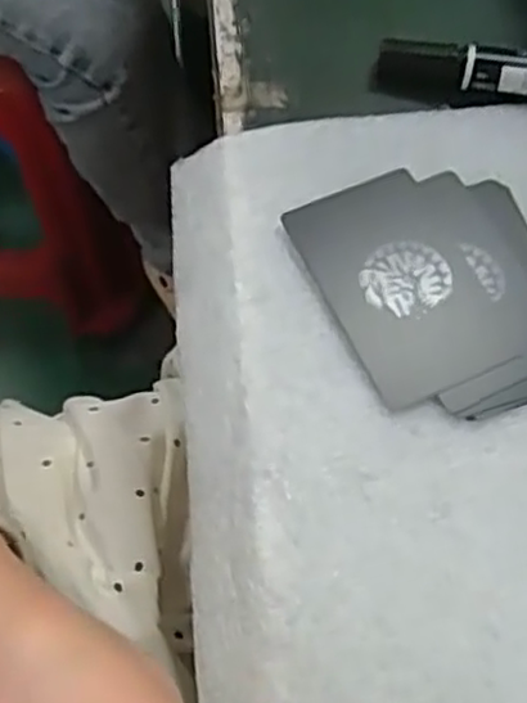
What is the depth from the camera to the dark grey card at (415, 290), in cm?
30.7
